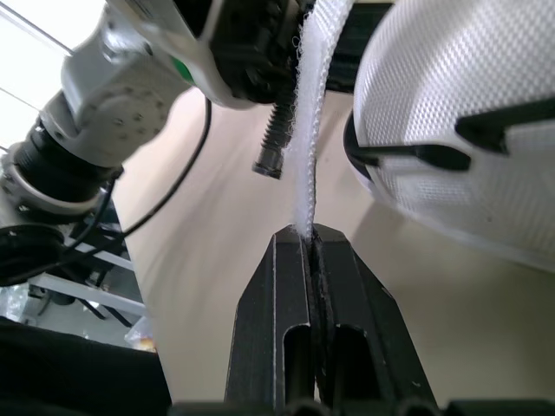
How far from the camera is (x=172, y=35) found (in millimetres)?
125

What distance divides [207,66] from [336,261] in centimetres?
10.1

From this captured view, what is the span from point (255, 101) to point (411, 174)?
0.307 ft

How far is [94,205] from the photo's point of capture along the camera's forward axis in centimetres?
24.6

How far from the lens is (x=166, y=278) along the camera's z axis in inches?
9.93

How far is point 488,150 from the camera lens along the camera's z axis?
0.07m

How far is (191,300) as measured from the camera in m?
0.21

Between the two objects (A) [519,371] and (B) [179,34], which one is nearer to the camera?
(A) [519,371]

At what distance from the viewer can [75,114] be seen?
183 millimetres

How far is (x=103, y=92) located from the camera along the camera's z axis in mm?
175

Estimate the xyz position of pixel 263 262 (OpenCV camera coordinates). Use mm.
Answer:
(-4, 12, 77)

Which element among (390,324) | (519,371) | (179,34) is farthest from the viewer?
(179,34)

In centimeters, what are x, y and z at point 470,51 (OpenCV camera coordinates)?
(4.1, -3.3, 7.1)

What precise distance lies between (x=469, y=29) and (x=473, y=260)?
65 mm

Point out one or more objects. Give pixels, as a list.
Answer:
- white strap (307, 130)

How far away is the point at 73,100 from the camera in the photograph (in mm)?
180

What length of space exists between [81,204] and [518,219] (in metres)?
0.25
